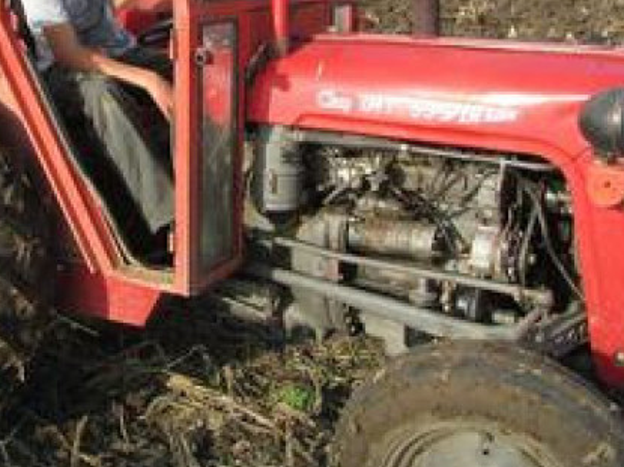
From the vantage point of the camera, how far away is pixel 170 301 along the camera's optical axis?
4.12 m

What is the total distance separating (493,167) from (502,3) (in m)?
7.99

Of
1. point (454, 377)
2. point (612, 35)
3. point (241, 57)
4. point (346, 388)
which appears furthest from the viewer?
point (612, 35)

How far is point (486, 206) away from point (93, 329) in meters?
1.71

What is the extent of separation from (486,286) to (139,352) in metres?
1.48

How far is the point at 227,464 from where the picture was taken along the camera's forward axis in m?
3.50

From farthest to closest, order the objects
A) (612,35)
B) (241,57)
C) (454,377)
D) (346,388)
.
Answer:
(612,35) > (346,388) > (241,57) > (454,377)

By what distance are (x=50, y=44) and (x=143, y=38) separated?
64 centimetres

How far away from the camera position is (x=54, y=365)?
13.1 feet

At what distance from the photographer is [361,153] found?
3.39 meters

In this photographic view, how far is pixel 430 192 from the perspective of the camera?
3.34 meters

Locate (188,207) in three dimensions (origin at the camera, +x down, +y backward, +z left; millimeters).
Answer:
(-75, -3215, 362)

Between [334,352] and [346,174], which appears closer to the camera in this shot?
[346,174]

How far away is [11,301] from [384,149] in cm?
120

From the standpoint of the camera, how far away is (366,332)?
11.8 feet

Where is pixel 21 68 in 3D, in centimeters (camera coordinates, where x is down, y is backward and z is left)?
(-50, -325, 88)

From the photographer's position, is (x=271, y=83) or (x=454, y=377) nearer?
(x=454, y=377)

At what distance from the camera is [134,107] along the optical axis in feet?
11.2

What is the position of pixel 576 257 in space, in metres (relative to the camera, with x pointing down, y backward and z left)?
(0.06, -3.14, -0.73)

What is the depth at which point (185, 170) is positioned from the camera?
3186 mm

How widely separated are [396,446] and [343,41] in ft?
4.19

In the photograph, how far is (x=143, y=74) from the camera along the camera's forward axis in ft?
10.9

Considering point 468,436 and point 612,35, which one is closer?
point 468,436
